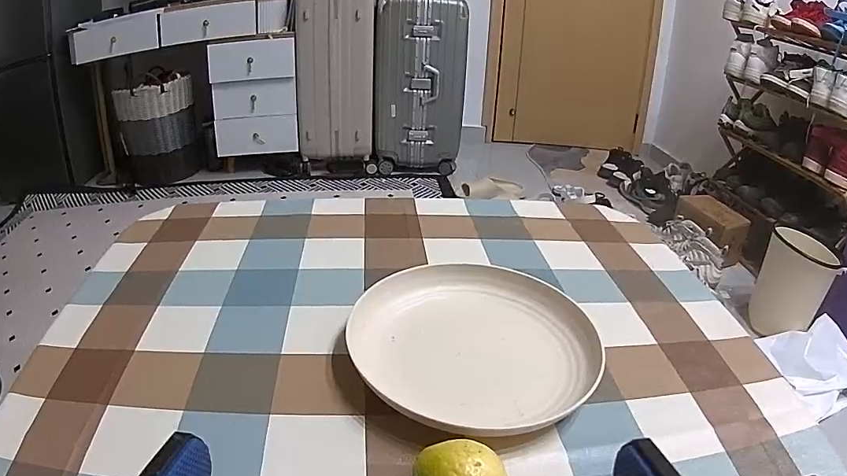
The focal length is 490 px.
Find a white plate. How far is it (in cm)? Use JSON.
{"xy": [470, 349], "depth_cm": 43.4}
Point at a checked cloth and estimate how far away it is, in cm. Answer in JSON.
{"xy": [208, 321], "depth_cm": 45.4}
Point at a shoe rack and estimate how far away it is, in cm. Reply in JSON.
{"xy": [785, 37], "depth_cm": 121.8}
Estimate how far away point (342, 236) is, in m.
0.614
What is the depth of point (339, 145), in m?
2.121
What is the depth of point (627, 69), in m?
2.471
